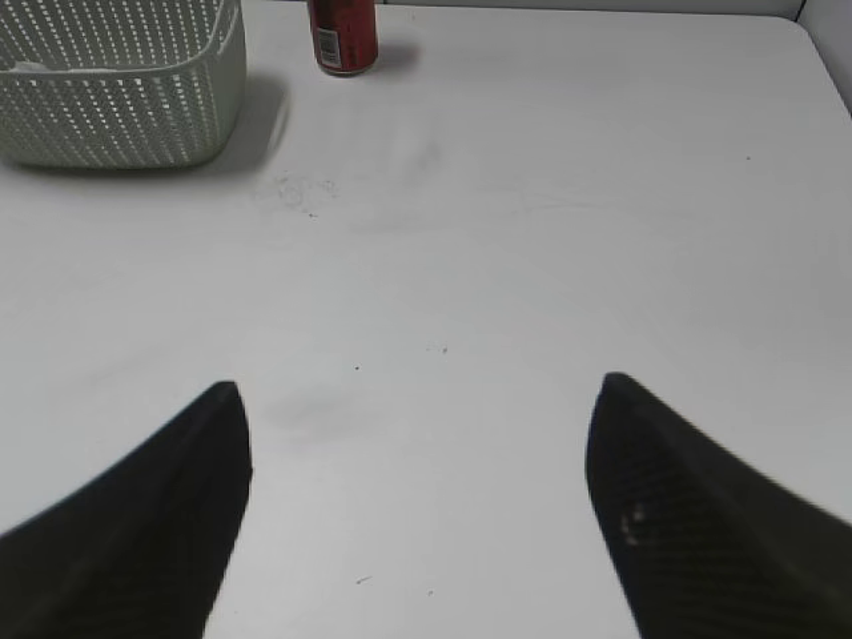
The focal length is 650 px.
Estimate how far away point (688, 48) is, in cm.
59.6
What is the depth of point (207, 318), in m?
0.401
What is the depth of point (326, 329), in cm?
39.5
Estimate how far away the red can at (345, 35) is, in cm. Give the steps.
Real size ≈ 5.2 cm
Endpoints: (313, 38), (375, 34)
Size in the image = sqrt((375 - 313)^2 + (38 - 34)^2) = 62 px
Depth = focal length * real size / size in the image = 650 * 5.2 / 62 = 54.5 cm
